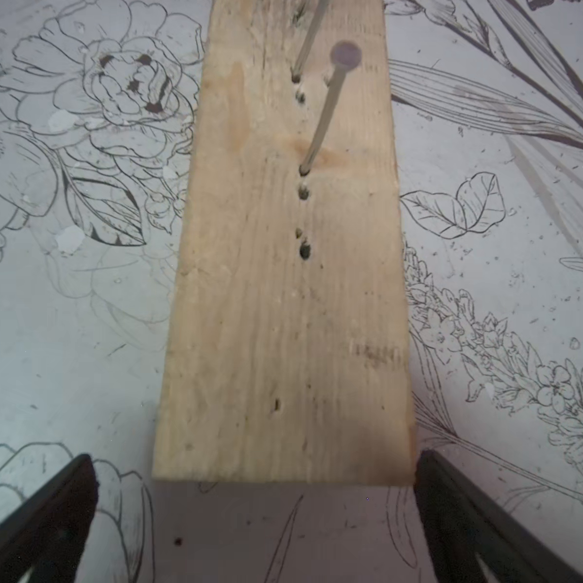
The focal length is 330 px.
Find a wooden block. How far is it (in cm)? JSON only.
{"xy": [285, 389], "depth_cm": 9.6}
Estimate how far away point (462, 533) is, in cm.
7.8
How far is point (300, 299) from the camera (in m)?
0.104
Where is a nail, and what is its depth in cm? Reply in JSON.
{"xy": [315, 27], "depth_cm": 13.5}
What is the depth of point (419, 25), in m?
0.215
